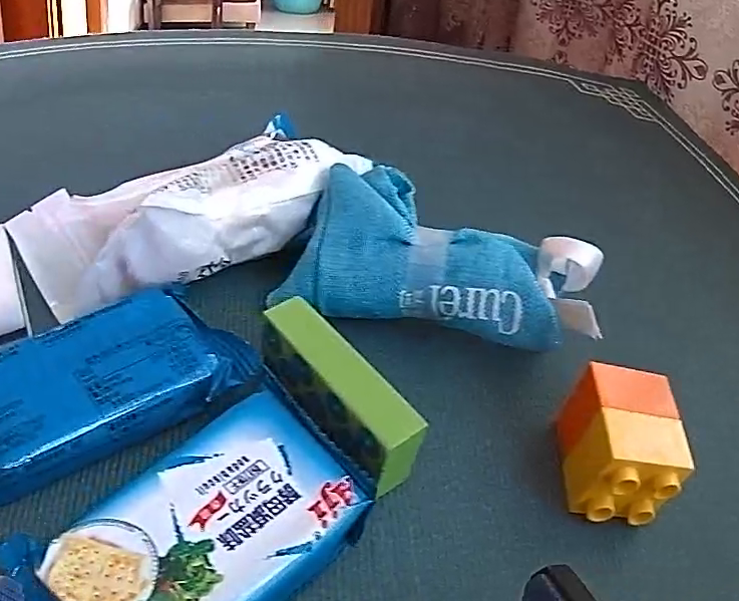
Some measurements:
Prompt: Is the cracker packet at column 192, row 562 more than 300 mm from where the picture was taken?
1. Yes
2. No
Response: 2.

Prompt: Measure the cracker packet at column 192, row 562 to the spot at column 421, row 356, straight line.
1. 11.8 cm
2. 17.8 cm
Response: 1.

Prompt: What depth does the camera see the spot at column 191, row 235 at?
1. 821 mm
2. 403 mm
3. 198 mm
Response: 3.

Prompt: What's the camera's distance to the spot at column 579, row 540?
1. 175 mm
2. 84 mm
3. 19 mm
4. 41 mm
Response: 1.

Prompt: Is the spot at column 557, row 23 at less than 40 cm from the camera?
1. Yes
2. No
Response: 2.

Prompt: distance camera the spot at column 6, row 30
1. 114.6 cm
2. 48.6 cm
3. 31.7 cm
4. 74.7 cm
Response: 1.

